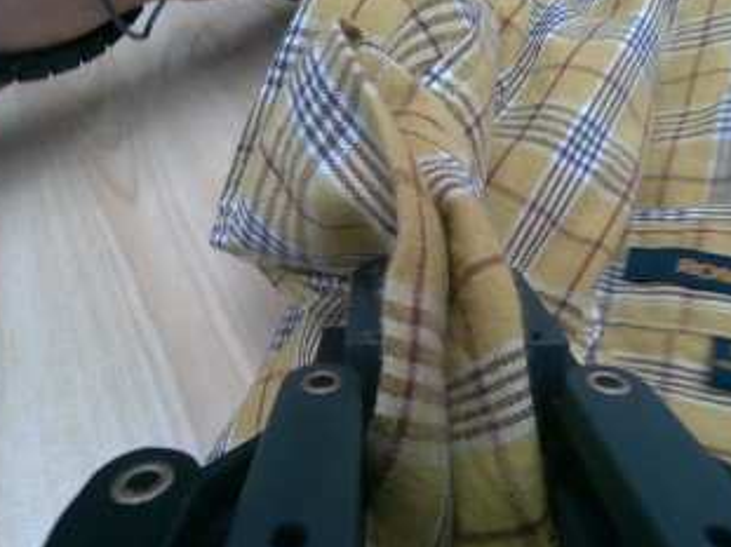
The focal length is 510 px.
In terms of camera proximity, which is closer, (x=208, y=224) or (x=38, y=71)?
(x=208, y=224)

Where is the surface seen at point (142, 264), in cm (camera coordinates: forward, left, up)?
(18.7, 8.0, 0.3)

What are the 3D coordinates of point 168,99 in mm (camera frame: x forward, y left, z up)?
(244, 93, 82)

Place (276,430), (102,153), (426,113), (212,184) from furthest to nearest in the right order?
1. (102,153)
2. (212,184)
3. (426,113)
4. (276,430)

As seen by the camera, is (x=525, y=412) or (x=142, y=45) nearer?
(x=525, y=412)

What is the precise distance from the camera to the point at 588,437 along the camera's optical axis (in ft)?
0.205

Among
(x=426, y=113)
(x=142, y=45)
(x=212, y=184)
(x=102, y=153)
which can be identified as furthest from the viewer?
(x=142, y=45)

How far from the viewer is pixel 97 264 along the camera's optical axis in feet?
0.634

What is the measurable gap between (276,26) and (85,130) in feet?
0.345

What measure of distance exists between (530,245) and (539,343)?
5.2 centimetres

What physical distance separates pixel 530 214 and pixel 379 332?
0.064 metres

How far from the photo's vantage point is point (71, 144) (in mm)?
243

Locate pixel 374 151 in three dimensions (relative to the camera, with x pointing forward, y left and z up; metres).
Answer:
(0.084, -0.002, 0.020)

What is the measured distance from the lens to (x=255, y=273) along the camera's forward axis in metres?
0.171

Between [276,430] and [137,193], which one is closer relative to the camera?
[276,430]

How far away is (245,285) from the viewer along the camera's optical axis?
0.170 metres

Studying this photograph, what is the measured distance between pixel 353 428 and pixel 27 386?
0.503 feet

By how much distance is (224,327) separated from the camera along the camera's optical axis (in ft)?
0.533

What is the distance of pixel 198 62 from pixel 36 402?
0.570 feet

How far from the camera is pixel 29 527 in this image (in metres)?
0.142

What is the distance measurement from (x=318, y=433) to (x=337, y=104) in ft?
0.183

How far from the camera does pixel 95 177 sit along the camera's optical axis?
0.735ft

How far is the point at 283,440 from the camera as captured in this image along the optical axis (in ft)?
0.201
